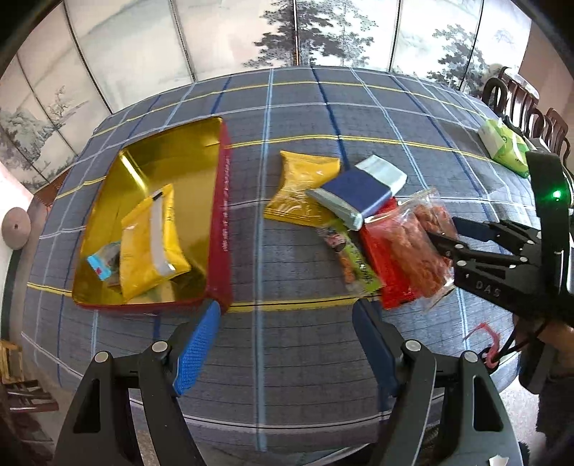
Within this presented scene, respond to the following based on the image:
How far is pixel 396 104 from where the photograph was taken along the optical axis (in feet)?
1.093

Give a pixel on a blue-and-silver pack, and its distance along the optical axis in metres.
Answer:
(359, 190), 0.203 metres

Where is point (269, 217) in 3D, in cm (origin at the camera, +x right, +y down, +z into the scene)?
(-1.7, -2.7, 22.1)

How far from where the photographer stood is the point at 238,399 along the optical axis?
148 mm

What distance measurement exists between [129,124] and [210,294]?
0.518 metres

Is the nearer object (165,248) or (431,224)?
(165,248)

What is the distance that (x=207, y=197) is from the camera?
0.801 feet

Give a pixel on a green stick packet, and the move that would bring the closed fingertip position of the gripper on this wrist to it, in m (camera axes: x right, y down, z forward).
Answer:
(353, 265), offset (0.058, -0.016, 0.052)

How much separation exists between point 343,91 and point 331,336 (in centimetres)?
42.9

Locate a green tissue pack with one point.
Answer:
(506,149)

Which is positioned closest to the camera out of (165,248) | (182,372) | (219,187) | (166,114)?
(182,372)

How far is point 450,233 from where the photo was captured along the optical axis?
0.180 metres

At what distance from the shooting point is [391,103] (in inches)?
13.12

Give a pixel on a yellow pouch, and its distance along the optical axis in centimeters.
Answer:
[301, 186], 22.1 centimeters

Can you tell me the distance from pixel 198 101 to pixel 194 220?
0.325m

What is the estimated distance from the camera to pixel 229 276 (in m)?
0.195

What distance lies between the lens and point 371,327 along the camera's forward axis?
8.5 cm

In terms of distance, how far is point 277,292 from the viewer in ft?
0.621

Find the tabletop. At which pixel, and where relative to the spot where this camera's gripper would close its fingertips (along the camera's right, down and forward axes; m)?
(294,251), offset (0.008, -0.028, 0.076)

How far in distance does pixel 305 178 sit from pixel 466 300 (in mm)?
219

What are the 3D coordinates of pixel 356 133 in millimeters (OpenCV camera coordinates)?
(102, -161, 284)

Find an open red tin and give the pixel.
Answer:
(221, 229)

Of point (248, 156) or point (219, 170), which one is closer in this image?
point (219, 170)
